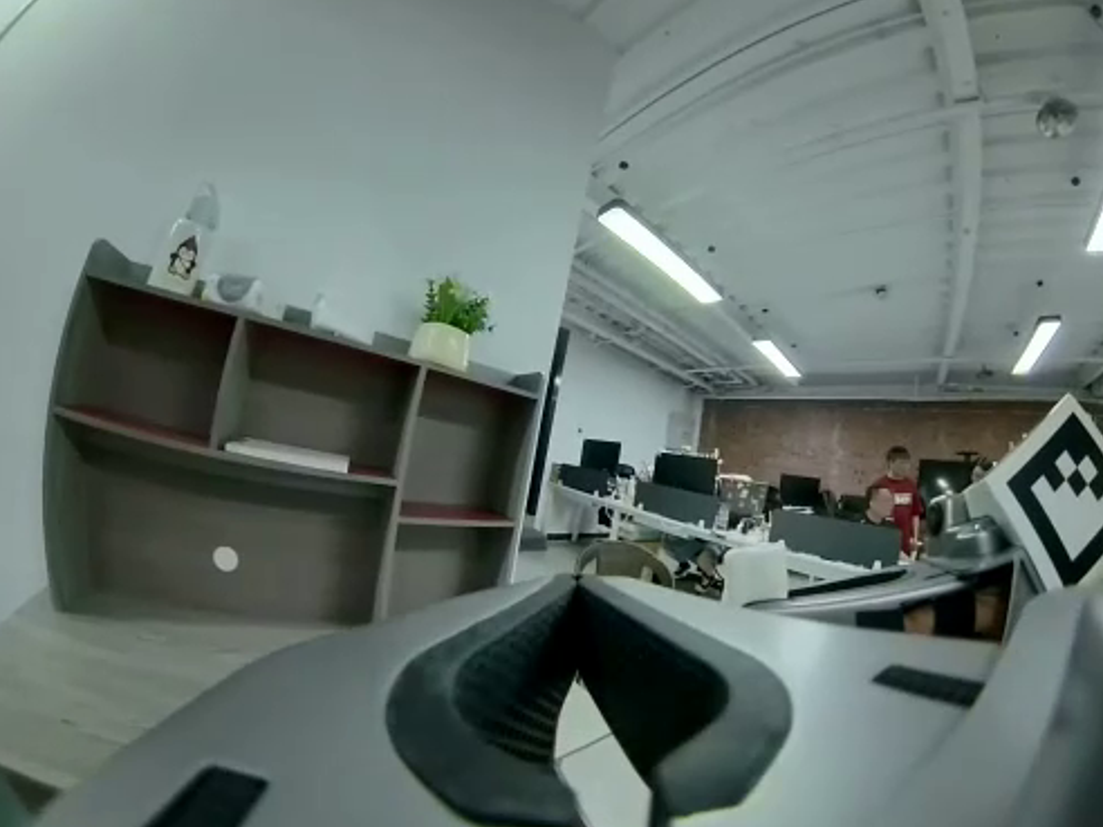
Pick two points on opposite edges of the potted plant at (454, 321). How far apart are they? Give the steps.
Real size ≈ 14.9 cm
Endpoints: (442, 364), (465, 286)
Size in the image = √((465 − 442)² + (364 − 286)²) = 81 px
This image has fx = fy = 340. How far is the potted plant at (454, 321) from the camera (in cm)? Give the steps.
Depth = focal length × real size / size in the image = 340 × 14.9 / 81 = 62.5 cm
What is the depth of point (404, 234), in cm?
63.5
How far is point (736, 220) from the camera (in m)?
1.979
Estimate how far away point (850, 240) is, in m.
1.774
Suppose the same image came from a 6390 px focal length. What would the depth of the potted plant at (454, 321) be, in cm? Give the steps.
Depth = focal length × real size / size in the image = 6390 × 14.9 / 81 = 1175.4 cm
